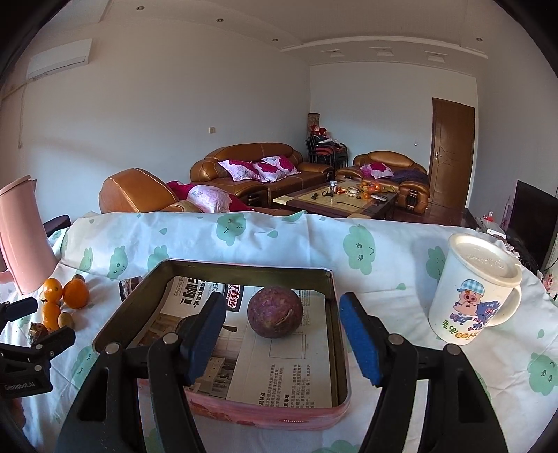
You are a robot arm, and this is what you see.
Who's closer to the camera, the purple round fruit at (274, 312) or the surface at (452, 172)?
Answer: purple round fruit at (274, 312)
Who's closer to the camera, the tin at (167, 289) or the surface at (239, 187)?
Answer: tin at (167, 289)
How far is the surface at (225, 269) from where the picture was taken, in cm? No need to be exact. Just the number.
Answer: 23
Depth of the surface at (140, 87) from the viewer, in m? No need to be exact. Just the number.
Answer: 1.50
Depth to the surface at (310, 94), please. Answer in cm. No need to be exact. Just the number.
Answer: 388
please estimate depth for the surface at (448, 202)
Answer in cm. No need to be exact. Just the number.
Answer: 315
